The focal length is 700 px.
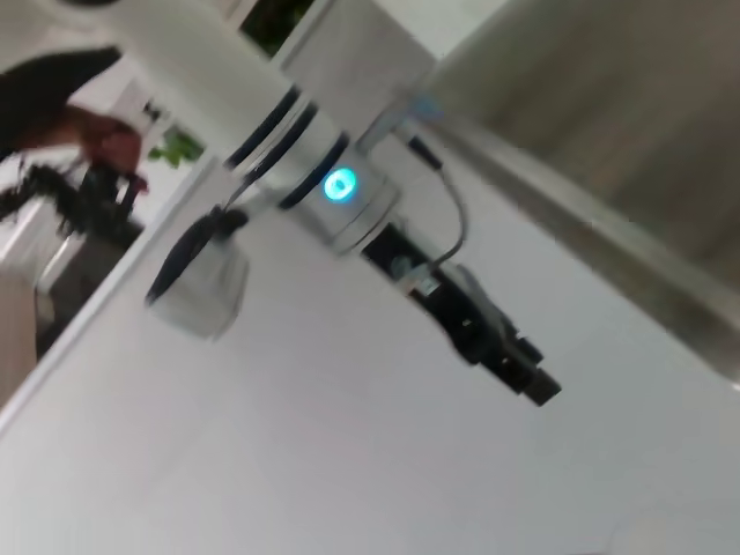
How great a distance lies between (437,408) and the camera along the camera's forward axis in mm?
689

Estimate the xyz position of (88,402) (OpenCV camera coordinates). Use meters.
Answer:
(-0.411, 0.184, 1.065)

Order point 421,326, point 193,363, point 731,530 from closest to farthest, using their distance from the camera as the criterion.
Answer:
point 731,530
point 421,326
point 193,363

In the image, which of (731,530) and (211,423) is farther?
(211,423)

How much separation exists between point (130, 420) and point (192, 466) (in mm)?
162

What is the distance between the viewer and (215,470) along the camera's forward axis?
2.796ft

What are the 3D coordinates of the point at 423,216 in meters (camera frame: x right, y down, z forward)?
(0.072, -0.075, 0.821)

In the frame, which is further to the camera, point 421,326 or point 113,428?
point 113,428

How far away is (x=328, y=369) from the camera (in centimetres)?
80.0

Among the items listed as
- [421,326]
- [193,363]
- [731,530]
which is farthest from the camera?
[193,363]

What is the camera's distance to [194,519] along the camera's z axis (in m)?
0.83

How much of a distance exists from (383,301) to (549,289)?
195mm

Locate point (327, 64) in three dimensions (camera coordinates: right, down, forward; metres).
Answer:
(-0.050, -0.317, 1.034)

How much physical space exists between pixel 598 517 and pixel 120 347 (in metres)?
0.76

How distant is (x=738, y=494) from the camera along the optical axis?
523 mm

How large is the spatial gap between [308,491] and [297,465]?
1.39 inches

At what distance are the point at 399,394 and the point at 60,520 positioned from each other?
576 millimetres

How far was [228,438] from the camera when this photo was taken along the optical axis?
0.86 meters

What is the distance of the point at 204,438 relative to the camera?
88.7 centimetres

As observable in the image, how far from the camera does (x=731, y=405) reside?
0.53 m

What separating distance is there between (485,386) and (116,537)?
54.4cm

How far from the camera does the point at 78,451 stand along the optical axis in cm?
103.6
